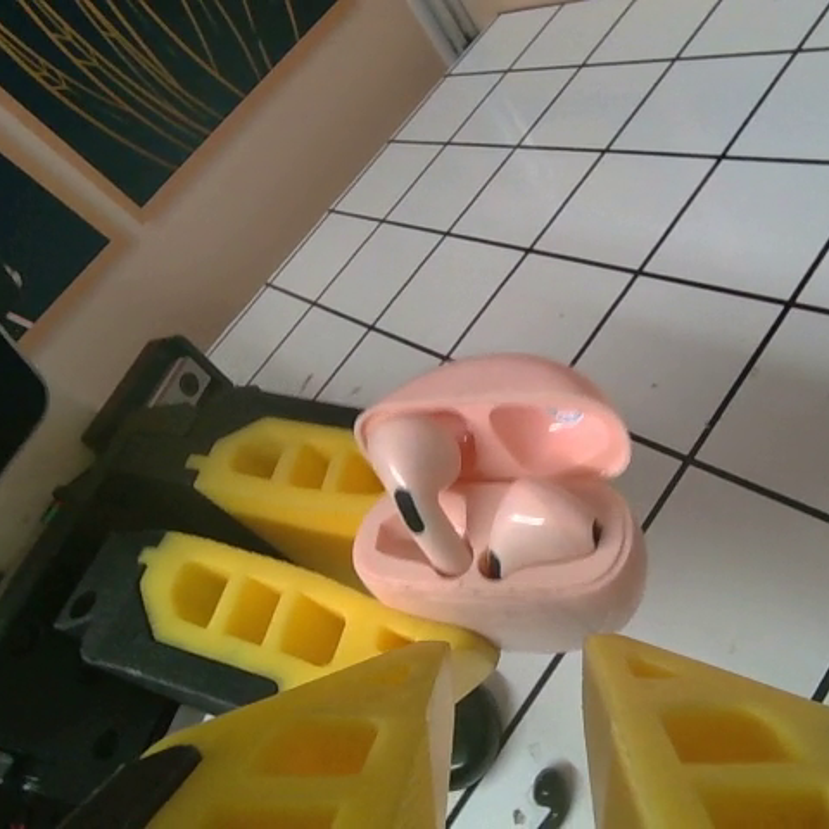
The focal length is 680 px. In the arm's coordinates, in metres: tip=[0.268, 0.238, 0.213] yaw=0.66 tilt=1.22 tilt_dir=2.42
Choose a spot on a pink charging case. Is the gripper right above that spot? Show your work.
Pink charging case: pixel (520, 579)
Going straight down, the gripper lands: below the picture
Offset right in the picture ≈ 0.002 m
Offset up in the picture ≈ 0.014 m
Picture right, in the arm's axes = (cos(yaw), sin(yaw)) = (cos(0.66), sin(0.66)) = (0.790, 0.613)
Picture up, in the arm's axes = (-sin(yaw), cos(yaw)) = (-0.613, 0.790)
Move = offset right × picture right + offset up × picture up = 0.002 × (0.790, 0.613) + 0.014 × (-0.613, 0.790) = (-0.007, 0.012) m
New position = tip + move = (0.268, 0.238) + (-0.007, 0.012) = (0.261, 0.250) m
Distance to move = √((-0.007)² + 0.012²) = 0.014 m
Lined up (within 0.02 m)? 0.014 < 0.02, so yes
